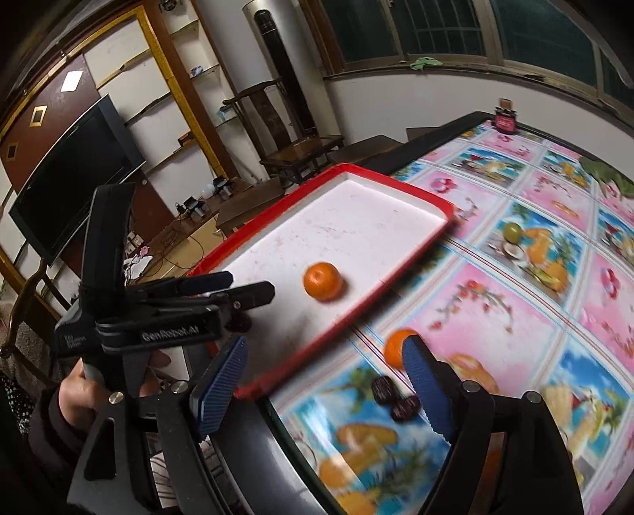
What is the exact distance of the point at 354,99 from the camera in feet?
5.167

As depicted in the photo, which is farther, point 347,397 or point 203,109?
point 203,109

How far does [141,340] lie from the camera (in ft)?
0.335

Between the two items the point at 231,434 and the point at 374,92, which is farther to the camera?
the point at 374,92

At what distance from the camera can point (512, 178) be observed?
293 millimetres

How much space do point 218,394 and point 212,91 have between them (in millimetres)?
2131

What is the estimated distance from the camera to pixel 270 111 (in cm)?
137.8

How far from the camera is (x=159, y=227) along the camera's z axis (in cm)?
169.9

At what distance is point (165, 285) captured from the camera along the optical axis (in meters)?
0.187

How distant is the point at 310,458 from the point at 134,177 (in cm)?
210.4

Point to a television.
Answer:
[75, 174]

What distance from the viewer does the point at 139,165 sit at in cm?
128.2

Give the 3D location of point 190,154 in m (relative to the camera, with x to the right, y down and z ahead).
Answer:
(-1.065, -0.946, 1.574)

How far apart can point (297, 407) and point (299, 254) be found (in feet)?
0.586

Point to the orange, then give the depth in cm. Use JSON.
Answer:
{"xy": [323, 281], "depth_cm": 22.4}

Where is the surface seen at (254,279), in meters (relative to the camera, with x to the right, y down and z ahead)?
(-0.085, 0.009, 0.293)

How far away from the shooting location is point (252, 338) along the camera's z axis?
23.9cm

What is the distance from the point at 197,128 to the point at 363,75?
4.254ft

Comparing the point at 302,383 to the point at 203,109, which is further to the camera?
the point at 203,109
